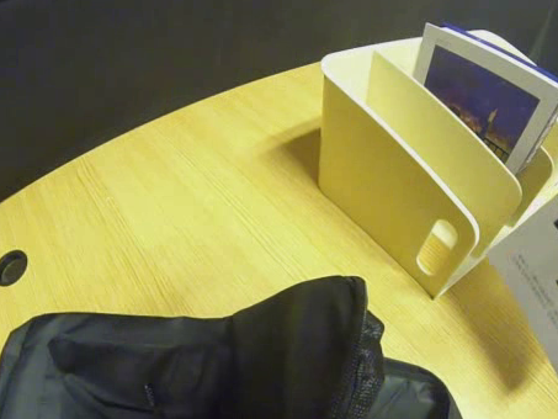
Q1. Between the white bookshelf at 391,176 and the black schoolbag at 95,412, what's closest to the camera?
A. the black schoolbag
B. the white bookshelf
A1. A

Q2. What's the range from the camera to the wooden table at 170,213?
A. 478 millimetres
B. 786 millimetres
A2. A

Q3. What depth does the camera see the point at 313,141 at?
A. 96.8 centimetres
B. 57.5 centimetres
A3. B

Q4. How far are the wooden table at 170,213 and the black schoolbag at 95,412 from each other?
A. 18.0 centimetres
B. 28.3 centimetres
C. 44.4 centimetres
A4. B

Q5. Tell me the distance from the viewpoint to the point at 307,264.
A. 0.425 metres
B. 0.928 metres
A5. A

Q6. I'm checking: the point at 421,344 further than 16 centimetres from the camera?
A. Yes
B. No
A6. A

